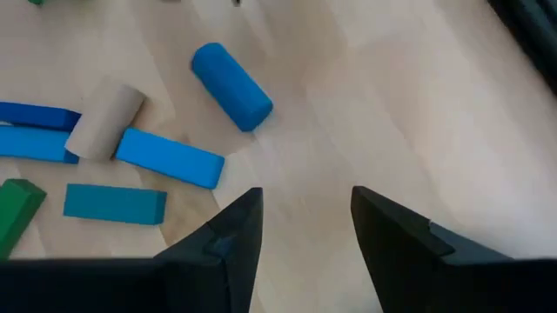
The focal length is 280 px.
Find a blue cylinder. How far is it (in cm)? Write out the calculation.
Location: (231, 87)
Opposite edges: (199, 48), (261, 121)
Span in the image = √((261 - 199)² + (121 - 48)²) = 96 px
Actual span ≈ 6.7 cm
Depth = focal length × actual span / span in the image = 280 × 6.7 / 96 = 19.5 cm
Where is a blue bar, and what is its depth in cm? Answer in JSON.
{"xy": [170, 158], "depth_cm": 20.4}
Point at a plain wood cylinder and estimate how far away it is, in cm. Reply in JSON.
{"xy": [104, 122], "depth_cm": 20.1}
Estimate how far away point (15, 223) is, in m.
0.213
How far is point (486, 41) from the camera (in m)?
0.198
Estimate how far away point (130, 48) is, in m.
0.234
